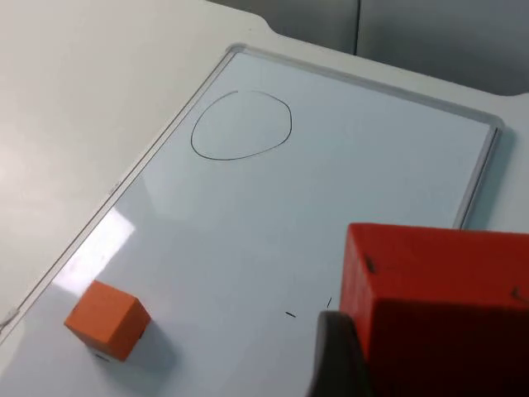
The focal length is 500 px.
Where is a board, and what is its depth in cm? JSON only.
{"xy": [223, 233], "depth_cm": 56.6}
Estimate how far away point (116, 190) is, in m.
0.615
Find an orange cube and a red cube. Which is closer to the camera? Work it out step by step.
Orange cube: at (109, 318), depth: about 46.3 cm
Red cube: at (436, 298), depth: about 9.1 cm
Depths: 9.1 < 46.3
Closer to the camera: red cube
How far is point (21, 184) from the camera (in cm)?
63.3
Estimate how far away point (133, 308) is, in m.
0.473
